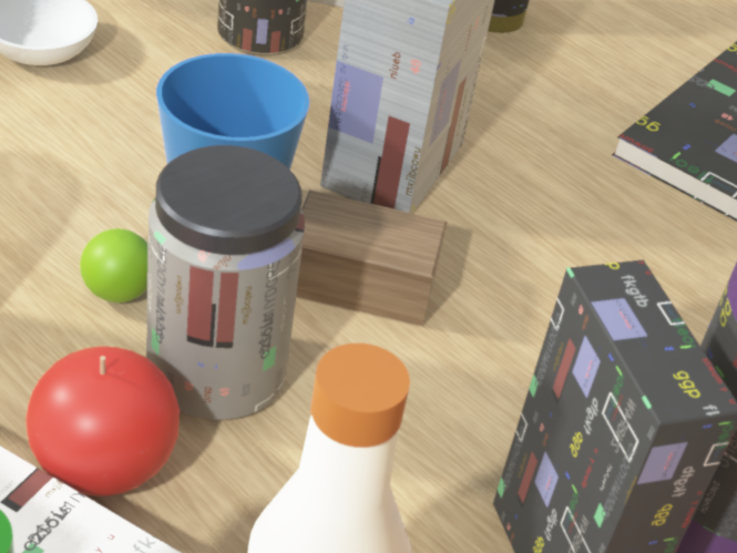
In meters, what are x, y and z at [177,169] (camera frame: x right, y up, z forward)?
(-0.094, 0.053, 0.626)

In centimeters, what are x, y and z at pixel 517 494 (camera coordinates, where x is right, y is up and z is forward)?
(7.4, -10.9, 63.3)

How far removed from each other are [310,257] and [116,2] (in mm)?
354

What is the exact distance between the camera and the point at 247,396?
0.672 m

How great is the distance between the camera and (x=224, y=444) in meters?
0.673

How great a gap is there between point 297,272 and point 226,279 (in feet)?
0.159

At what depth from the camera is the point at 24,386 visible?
68.5cm

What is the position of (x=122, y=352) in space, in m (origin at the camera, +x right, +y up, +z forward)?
(-0.121, -0.038, 0.624)

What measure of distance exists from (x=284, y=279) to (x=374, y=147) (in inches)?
7.90

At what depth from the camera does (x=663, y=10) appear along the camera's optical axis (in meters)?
1.087

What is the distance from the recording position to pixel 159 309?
0.643 metres

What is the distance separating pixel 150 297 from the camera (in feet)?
2.134

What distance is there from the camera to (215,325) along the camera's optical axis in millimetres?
630

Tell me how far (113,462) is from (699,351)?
273mm

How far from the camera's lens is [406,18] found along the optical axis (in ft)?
2.435

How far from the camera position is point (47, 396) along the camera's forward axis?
605 millimetres
